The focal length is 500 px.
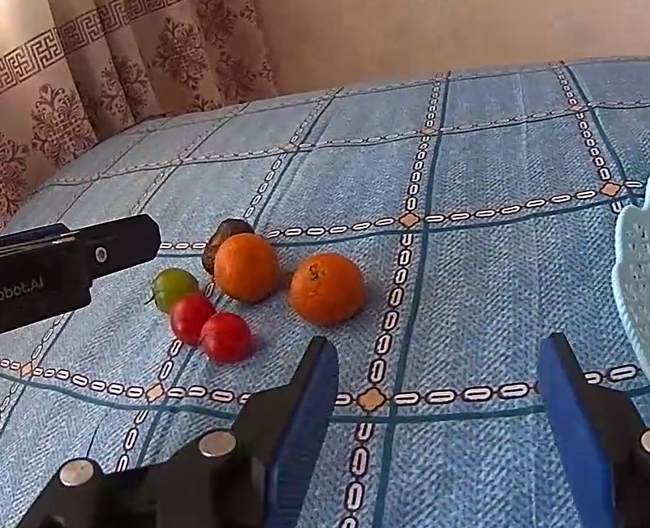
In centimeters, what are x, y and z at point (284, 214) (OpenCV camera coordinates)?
(-2.9, -3.5, 35.7)

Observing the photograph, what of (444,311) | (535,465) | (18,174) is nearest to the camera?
(535,465)

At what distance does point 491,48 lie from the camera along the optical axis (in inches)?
40.55

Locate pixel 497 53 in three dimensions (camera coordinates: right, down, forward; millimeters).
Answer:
(386, -492, 1035)

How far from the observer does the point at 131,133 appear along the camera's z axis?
0.646 meters

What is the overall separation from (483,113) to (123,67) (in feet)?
2.049

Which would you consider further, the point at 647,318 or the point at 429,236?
the point at 429,236

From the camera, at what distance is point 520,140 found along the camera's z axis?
34.5 cm

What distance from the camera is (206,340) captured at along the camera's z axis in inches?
10.21

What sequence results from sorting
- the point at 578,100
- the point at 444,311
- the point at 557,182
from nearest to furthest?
1. the point at 444,311
2. the point at 557,182
3. the point at 578,100

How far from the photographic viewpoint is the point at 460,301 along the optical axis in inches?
9.82

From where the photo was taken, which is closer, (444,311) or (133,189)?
(444,311)

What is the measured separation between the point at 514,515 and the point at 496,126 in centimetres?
31.1

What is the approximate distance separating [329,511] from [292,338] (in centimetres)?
10.2

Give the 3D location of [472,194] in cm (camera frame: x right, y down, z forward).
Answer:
(9.6, -4.5, 31.2)

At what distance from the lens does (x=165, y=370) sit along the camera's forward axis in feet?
0.911

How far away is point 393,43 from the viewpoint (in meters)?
1.100

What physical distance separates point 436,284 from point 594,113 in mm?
211

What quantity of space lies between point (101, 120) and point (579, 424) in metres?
0.806

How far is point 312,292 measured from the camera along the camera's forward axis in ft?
0.827

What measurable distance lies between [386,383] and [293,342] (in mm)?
60

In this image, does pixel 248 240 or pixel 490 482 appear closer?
pixel 490 482

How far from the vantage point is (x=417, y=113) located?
0.439m
